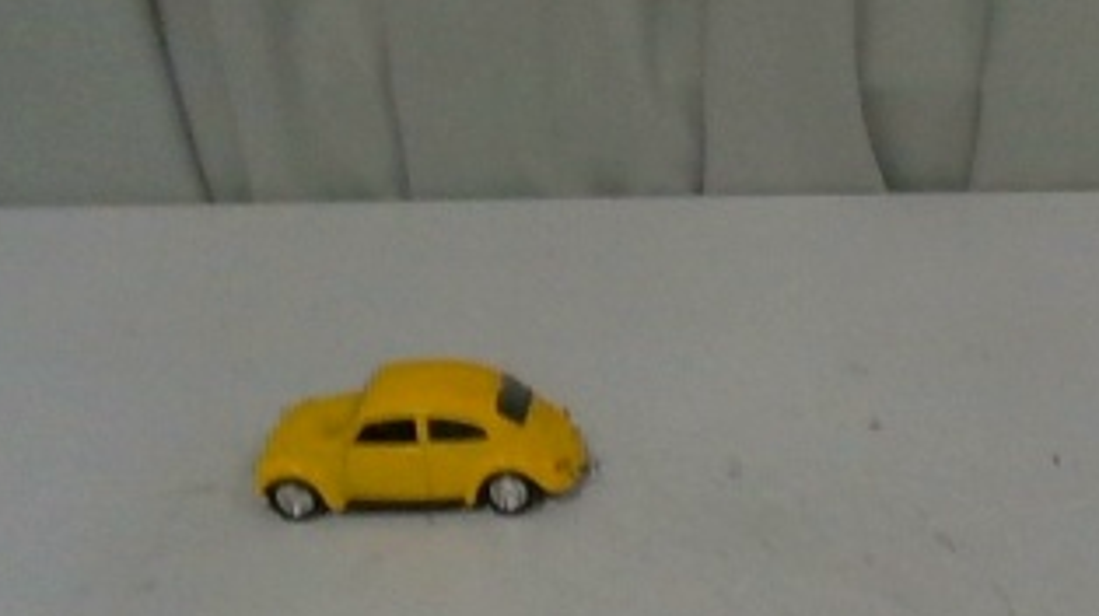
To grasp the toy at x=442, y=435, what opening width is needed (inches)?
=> 2.0 in.
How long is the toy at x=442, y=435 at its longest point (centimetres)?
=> 10.8 cm.
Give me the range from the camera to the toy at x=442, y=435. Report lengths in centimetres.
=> 47.2 cm.
